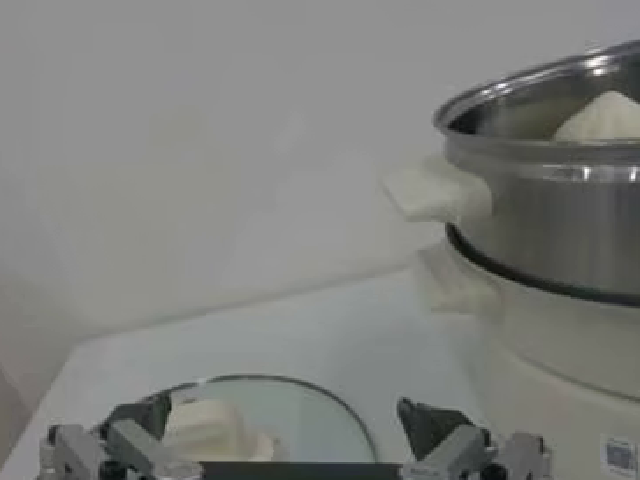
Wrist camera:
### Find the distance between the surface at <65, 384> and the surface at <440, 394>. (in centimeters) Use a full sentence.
As the crow flies, the surface at <65, 384> to the surface at <440, 394> is 40.6cm.

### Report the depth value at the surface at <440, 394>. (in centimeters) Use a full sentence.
The photo places the surface at <440, 394> at a depth of 47.2cm.

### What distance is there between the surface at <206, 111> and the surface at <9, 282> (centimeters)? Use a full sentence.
The estimated distance from the surface at <9, 282> to the surface at <206, 111> is 32.6cm.

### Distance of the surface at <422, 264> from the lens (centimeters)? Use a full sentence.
The photo places the surface at <422, 264> at a depth of 38.7cm.

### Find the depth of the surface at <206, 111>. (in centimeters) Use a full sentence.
From the viewpoint of this photo, the surface at <206, 111> is 62.7cm away.

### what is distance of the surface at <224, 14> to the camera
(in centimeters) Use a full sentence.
By my estimate, the surface at <224, 14> is 59.6cm from the camera.

